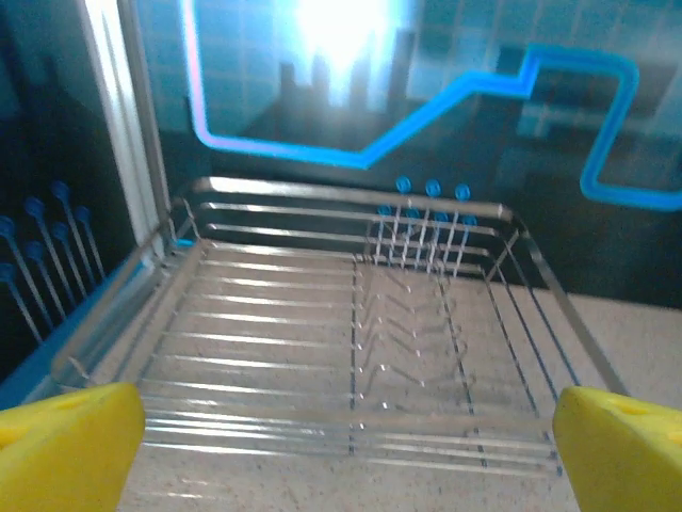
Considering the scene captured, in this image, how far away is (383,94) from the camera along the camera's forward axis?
0.47 m

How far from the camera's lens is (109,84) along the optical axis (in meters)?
0.46

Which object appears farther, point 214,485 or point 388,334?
point 388,334

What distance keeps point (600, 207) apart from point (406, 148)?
246 mm

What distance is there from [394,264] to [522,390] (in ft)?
0.76

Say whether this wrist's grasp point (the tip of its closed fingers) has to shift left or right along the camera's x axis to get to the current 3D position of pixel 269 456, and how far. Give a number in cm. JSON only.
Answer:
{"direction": "left", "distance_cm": 6.2}

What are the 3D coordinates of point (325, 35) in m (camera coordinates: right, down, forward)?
(-0.016, -0.235, 0.441)

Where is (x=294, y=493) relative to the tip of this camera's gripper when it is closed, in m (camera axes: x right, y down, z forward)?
(-0.038, 0.155, 0.235)

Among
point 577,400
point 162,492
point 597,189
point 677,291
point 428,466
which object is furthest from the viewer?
point 677,291

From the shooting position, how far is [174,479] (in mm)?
328

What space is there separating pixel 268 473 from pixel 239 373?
4.20 inches

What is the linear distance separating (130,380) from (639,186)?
1.945 feet

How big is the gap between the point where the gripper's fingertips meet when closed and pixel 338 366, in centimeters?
35.1

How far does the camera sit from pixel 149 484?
32.3cm

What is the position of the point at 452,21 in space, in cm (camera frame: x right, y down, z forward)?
(11.3, -23.7, 41.7)

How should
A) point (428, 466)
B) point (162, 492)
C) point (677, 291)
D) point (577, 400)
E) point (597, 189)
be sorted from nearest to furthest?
point (577, 400) → point (162, 492) → point (428, 466) → point (597, 189) → point (677, 291)

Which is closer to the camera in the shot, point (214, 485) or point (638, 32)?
point (214, 485)

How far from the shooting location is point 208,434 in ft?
1.18

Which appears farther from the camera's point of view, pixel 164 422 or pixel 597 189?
pixel 597 189

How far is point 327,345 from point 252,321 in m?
0.09

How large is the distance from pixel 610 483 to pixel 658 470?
14 mm

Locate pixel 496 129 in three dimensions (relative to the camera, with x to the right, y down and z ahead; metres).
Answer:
(0.176, -0.142, 0.468)

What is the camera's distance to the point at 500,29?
0.41 m

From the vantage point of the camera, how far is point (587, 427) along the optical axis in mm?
81

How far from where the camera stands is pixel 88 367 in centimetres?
41.2

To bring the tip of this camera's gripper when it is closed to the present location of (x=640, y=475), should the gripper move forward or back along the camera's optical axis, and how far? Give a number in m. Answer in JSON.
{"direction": "back", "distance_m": 0.026}

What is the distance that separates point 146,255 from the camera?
0.58 m
